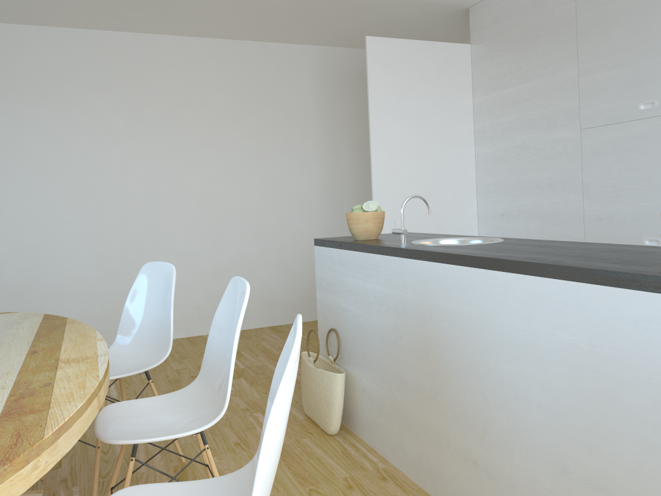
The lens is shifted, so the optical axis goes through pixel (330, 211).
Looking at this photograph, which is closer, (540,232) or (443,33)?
(540,232)

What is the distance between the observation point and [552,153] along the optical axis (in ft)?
12.9

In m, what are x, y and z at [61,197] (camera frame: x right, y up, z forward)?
(-2.24, 0.12, 4.74)

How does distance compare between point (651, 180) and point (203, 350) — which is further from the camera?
point (203, 350)

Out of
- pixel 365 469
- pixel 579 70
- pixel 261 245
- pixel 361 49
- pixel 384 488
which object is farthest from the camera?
pixel 361 49

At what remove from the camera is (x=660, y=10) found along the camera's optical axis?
3.16 metres

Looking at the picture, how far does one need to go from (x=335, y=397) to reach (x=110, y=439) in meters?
1.29

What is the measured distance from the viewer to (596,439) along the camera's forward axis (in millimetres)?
1455

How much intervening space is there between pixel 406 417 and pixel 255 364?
2.01 metres

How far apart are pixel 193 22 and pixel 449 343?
148 inches

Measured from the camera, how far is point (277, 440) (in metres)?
1.10

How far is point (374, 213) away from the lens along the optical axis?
2.89 metres

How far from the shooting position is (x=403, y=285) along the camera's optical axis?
232 centimetres

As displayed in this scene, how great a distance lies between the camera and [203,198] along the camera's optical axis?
5196mm

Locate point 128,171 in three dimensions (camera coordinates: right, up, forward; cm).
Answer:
(-175, 35, 495)

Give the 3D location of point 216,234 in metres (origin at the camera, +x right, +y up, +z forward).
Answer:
(-1.05, -0.21, 5.24)

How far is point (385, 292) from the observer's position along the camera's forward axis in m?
2.46

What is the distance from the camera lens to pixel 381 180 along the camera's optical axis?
4.38 meters

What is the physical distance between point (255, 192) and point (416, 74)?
1.87m

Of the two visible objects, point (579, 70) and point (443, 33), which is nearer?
point (579, 70)

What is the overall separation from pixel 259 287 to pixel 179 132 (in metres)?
1.61

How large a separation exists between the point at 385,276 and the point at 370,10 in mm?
2919

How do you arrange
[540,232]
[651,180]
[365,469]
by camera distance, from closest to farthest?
1. [365,469]
2. [651,180]
3. [540,232]
